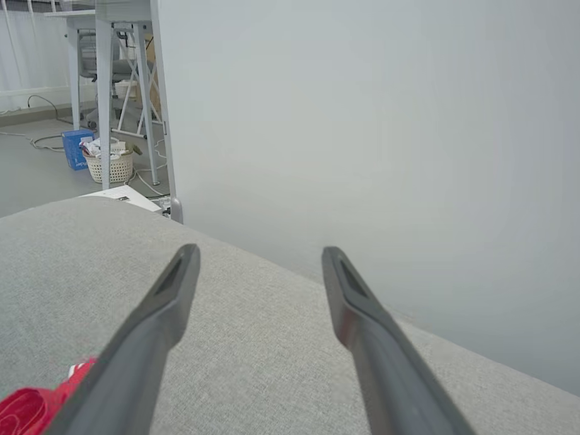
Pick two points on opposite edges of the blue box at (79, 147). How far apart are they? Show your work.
Physical size ≈ 22.0 cm
Edges: (77, 130), (83, 168)
Size in the image = sqrt((83 - 77)^2 + (168 - 130)^2) = 38 px
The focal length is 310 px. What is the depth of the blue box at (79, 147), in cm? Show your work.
Depth = focal length * physical size / size in the image = 310 * 22.0 / 38 = 179.5 cm
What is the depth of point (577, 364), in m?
0.41
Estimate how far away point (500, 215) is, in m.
0.41
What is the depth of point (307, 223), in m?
0.62
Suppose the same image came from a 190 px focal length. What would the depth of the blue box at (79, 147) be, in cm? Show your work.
Depth = focal length * physical size / size in the image = 190 * 22.0 / 38 = 110.0 cm
